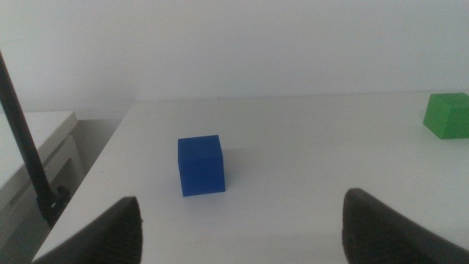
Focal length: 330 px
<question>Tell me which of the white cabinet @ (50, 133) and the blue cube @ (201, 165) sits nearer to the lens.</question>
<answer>the blue cube</answer>
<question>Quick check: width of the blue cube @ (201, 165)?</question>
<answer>4.8 cm</answer>
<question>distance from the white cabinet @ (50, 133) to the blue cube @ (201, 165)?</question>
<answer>33.1 cm</answer>
